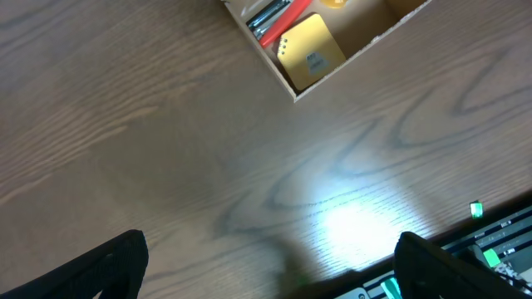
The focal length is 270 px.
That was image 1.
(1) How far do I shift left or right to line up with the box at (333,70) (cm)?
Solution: Right by 8.7 cm
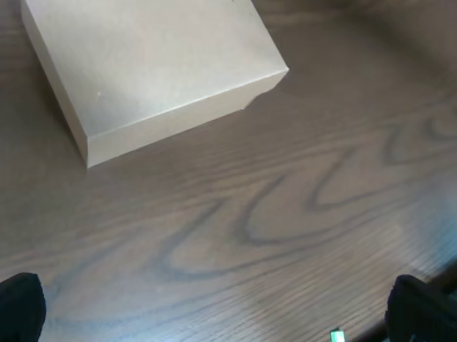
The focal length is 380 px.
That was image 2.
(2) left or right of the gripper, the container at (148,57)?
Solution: Left
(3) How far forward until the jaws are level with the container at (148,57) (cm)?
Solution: 24.4 cm
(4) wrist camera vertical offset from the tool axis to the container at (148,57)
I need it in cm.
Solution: Up by 1.4 cm
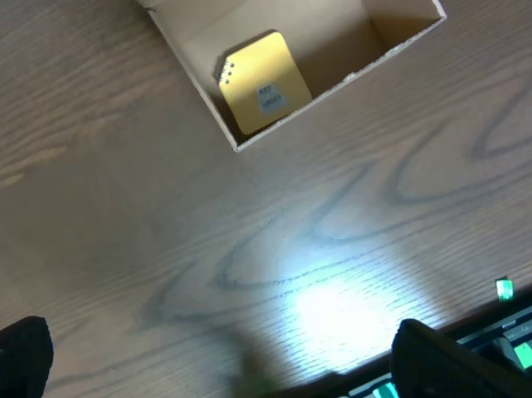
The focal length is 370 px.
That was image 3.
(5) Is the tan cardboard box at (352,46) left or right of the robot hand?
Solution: Right
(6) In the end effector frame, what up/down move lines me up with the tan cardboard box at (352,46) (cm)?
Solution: Up by 5.3 cm
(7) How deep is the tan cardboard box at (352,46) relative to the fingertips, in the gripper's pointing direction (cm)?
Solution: 34.5 cm
